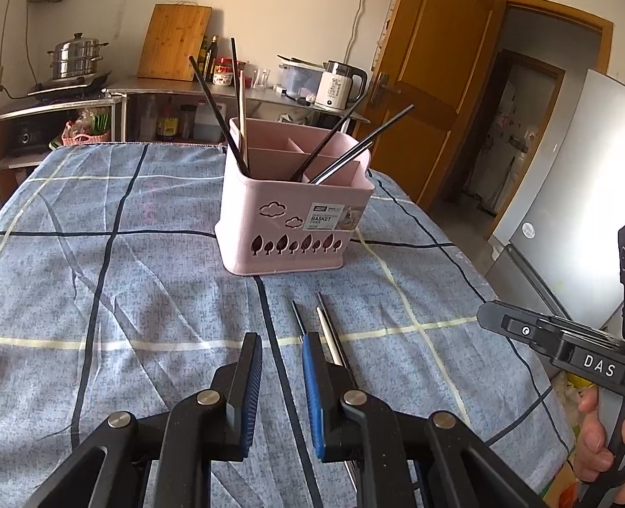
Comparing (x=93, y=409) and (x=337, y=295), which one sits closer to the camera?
(x=93, y=409)

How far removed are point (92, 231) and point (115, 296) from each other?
0.117m

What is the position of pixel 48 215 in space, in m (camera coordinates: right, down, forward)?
(-0.343, -0.056, 0.267)

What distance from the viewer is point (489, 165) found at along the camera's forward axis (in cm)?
313.2

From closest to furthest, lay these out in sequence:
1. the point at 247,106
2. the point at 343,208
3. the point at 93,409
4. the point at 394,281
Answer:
the point at 93,409 < the point at 343,208 < the point at 394,281 < the point at 247,106

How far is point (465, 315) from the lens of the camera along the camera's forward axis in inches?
14.27

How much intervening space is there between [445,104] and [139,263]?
71.80 inches

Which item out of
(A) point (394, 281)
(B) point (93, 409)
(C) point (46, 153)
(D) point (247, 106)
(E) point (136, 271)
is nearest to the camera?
(B) point (93, 409)

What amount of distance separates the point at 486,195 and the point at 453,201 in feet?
2.416

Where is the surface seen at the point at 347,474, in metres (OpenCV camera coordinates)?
(0.030, 0.163, 0.172)

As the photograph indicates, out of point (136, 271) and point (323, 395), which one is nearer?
point (323, 395)

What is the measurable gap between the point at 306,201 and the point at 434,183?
187.2cm

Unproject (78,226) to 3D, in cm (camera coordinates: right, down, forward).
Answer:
(-28.4, -3.8, 27.4)

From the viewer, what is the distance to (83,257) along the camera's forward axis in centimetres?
24.3

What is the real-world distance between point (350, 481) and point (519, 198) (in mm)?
3014

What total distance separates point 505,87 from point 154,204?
3.734 m

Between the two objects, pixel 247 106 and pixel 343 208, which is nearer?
pixel 343 208

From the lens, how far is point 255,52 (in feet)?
4.319

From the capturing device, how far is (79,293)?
8.32 inches

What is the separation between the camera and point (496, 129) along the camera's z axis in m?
2.821

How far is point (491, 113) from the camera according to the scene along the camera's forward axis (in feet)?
8.468

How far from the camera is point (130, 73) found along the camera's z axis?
1122 mm

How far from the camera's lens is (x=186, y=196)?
0.383 metres
